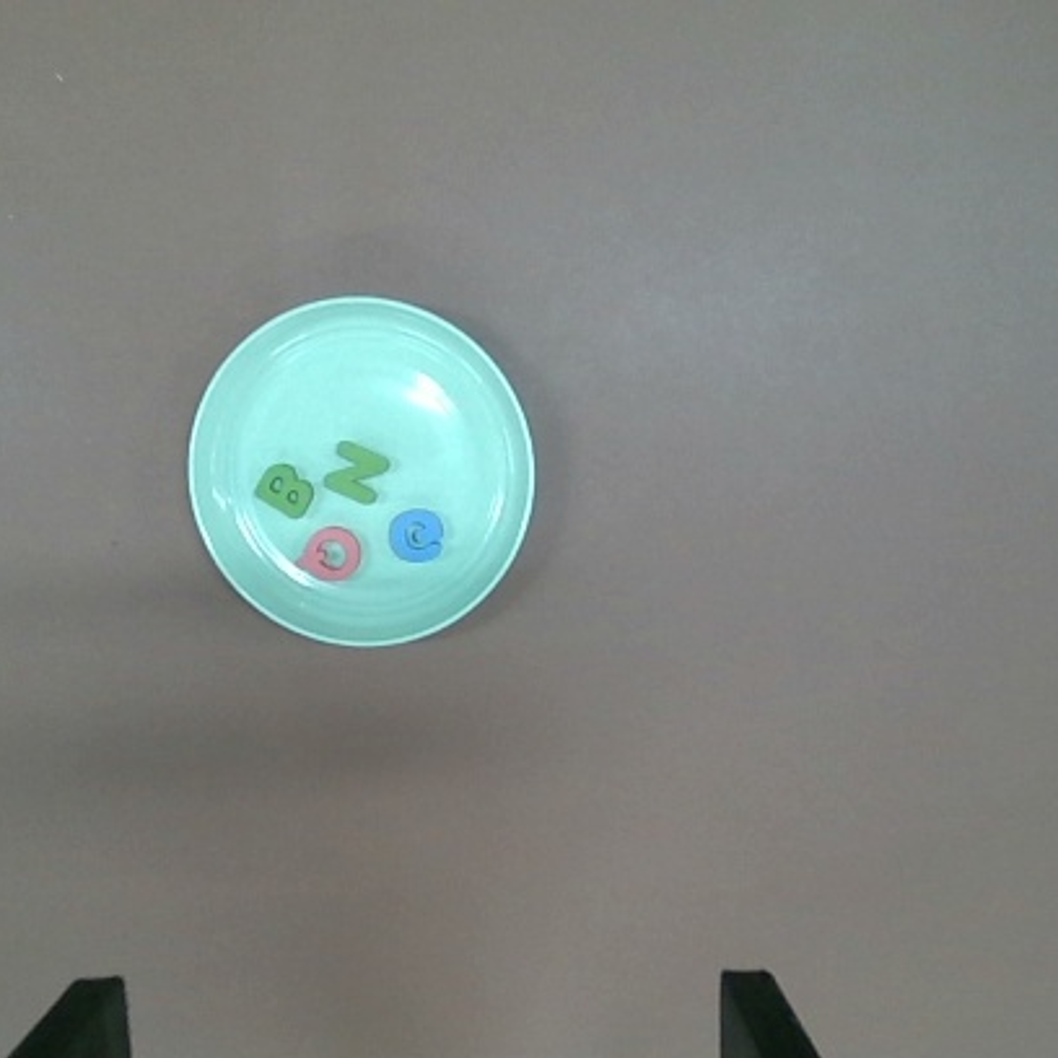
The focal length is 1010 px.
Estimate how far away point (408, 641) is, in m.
0.62
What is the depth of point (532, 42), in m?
0.55
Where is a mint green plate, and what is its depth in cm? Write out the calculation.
Pixel: (361, 442)
Opposite edges: (361, 299), (361, 644)
Size in the image = 644 − 299 = 345 px
Real size ≈ 19.7 cm
Distance from the camera = focal length × real size ÷ size in the image = 1010 × 19.7 ÷ 345 = 57.7 cm
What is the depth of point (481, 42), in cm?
54.7
